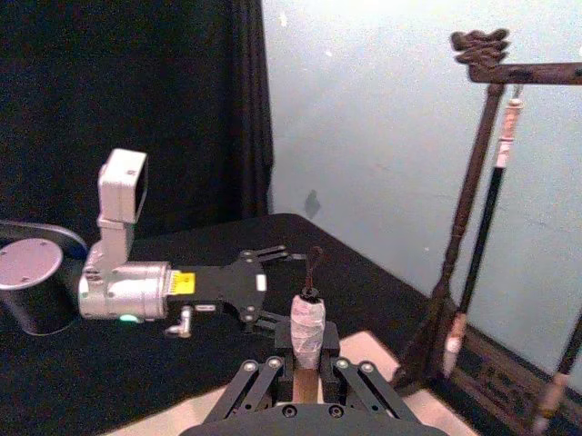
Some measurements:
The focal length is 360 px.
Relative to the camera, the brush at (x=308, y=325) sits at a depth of 136 mm.
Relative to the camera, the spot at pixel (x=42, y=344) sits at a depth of 466 mm.
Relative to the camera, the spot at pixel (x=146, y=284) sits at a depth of 336 mm.
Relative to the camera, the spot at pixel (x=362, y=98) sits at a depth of 626 mm.
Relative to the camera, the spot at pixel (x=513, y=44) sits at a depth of 399 mm.
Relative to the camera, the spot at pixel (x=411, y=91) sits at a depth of 533 mm.
